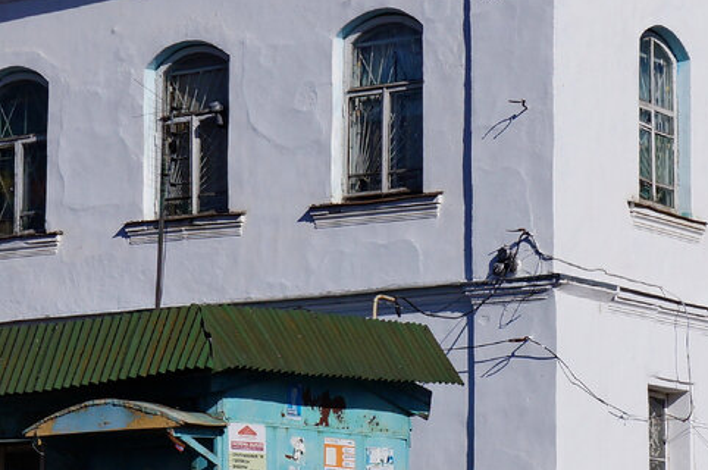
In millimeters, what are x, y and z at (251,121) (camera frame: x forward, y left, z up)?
(22059, 1065, 1189)

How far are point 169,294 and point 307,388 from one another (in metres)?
5.50

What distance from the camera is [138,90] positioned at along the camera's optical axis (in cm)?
2283

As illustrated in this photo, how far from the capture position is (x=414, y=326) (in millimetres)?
18633

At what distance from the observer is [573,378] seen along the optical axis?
19.7 m

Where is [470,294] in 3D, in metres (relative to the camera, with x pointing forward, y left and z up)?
(20.20, -1.12, -0.57)

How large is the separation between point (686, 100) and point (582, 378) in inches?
141

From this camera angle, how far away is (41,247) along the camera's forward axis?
76.8 feet

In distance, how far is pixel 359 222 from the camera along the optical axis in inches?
830

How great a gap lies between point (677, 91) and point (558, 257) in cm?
304

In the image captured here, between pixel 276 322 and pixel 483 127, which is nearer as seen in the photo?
pixel 276 322

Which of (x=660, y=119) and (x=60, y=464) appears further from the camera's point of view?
(x=660, y=119)

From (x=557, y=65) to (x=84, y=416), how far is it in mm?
6237

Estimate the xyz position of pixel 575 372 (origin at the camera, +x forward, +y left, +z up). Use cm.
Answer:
(1978, -207, -129)

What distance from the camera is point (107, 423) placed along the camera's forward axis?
1618cm

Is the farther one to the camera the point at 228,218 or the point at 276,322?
the point at 228,218

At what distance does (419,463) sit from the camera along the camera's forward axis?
20184 mm

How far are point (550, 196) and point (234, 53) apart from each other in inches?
166

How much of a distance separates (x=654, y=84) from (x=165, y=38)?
5262 millimetres

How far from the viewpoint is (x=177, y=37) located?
22.6 metres

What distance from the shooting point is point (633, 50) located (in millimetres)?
20996
